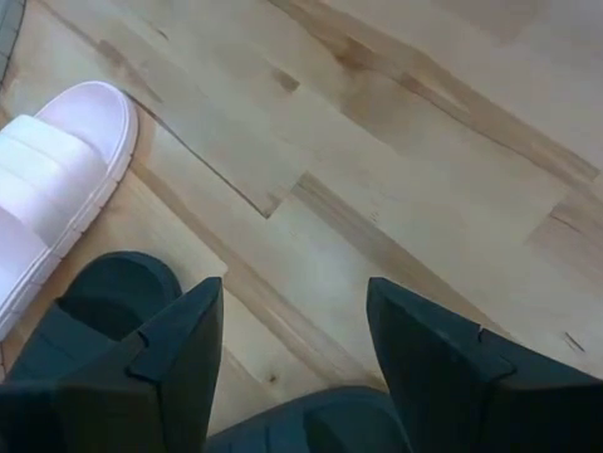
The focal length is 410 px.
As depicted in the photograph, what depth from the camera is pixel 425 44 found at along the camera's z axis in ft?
0.876

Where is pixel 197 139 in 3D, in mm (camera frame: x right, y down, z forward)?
(-79, -66, 305)

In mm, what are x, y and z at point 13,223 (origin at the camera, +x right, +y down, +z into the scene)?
(-214, -2, 286)

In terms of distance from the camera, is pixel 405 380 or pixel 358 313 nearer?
pixel 405 380

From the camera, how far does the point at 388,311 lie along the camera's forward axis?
0.314 ft

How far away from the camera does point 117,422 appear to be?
0.041 metres

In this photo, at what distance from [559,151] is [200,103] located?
0.779ft

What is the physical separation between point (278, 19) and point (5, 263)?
0.270m

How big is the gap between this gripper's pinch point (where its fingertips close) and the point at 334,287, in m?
0.161

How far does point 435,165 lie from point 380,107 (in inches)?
2.04

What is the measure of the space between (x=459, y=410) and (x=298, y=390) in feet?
0.699

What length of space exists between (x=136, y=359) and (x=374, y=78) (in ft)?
0.831

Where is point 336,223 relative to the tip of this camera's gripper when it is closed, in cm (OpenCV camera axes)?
(2.1, -2.1, 16.2)

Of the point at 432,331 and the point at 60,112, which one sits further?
the point at 60,112

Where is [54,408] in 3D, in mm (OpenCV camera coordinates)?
(-21, 15, 33)

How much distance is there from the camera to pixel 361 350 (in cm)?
26.1

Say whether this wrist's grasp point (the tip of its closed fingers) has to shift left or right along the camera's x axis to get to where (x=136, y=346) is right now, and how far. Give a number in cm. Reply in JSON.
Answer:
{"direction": "left", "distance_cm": 2.8}

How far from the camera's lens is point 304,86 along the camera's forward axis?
0.286 meters

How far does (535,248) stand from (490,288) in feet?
0.109

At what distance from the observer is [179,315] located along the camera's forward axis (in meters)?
0.079

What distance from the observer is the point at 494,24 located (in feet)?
0.844

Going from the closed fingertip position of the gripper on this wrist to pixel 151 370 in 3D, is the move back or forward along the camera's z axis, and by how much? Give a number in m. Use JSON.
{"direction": "back", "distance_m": 0.051}

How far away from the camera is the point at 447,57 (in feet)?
0.862

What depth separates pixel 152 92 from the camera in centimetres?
31.9

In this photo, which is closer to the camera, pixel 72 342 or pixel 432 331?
pixel 432 331
